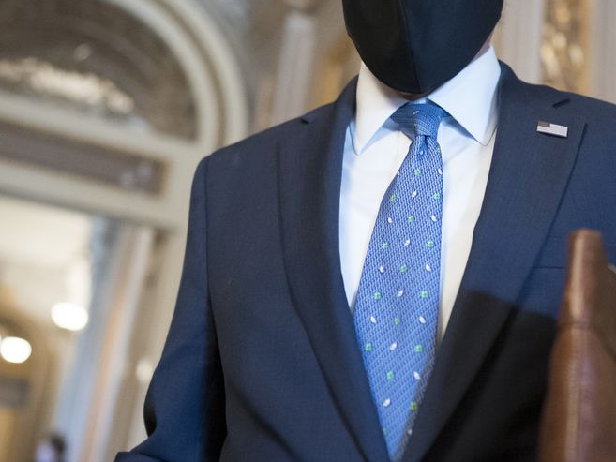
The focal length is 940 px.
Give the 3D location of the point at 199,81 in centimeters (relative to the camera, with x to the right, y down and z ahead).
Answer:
(-96, -134, 857)

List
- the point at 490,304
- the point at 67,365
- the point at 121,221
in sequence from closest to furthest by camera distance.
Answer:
the point at 490,304, the point at 121,221, the point at 67,365

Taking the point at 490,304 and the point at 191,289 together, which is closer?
the point at 490,304

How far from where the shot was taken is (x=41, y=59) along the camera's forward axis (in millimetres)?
9803

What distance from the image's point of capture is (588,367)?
68cm

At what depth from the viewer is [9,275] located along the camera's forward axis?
18056 millimetres

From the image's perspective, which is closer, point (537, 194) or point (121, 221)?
point (537, 194)

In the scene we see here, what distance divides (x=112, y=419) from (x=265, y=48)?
3387mm

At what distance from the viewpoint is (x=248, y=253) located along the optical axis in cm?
131

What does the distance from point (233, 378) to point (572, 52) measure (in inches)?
133

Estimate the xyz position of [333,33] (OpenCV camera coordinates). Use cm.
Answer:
(18, -141, 670)

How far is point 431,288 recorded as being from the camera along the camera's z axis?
3.78ft

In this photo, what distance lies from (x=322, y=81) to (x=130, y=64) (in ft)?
10.5

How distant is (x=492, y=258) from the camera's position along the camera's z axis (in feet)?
3.55

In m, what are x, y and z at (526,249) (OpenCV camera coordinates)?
(0.26, 0.02, 1.09)

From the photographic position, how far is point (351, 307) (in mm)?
1188

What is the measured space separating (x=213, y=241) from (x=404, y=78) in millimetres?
371

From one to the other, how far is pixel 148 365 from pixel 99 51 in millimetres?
3442

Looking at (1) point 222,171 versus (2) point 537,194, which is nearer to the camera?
(2) point 537,194

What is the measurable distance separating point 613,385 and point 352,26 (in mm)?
808

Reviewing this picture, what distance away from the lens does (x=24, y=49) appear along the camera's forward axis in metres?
9.58

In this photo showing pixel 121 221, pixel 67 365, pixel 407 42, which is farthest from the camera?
pixel 67 365

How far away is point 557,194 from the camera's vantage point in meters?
1.13
